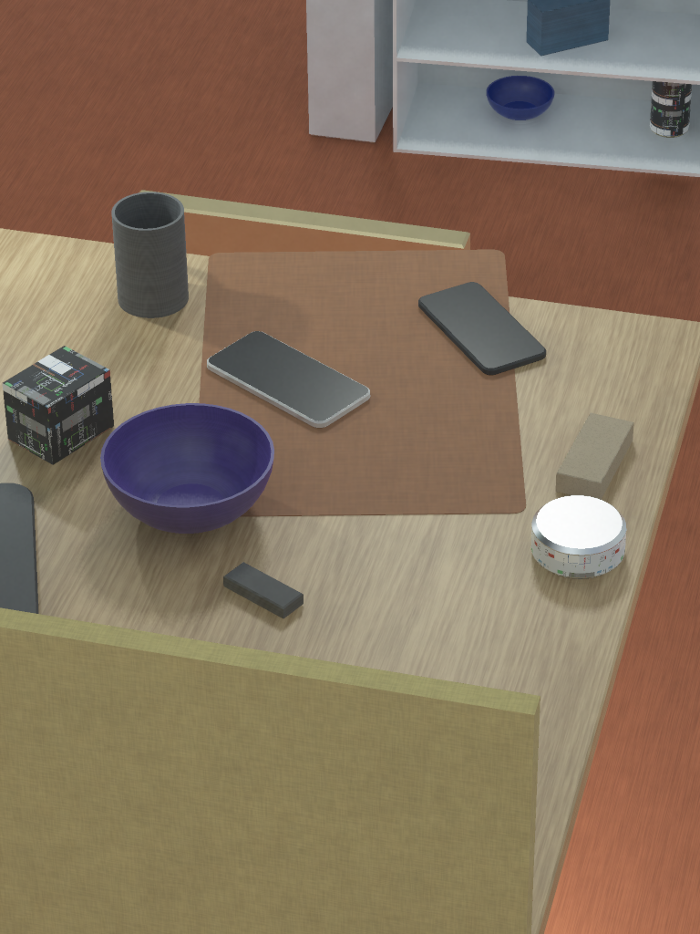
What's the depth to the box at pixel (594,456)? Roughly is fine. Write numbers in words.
Two hundred sixty-eight centimetres
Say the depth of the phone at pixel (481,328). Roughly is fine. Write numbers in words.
Two hundred eighty-seven centimetres
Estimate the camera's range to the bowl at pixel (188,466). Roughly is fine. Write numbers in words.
Two hundred sixty-nine centimetres
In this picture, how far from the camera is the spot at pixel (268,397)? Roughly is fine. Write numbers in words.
Two hundred seventy-eight centimetres
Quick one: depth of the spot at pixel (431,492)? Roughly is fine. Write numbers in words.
Two hundred sixty-seven centimetres
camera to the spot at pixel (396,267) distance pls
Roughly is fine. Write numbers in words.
Two hundred ninety-eight centimetres
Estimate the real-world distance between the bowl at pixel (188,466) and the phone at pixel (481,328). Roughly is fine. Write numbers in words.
Thirty-six centimetres
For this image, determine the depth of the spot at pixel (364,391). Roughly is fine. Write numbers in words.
Two hundred seventy-nine centimetres
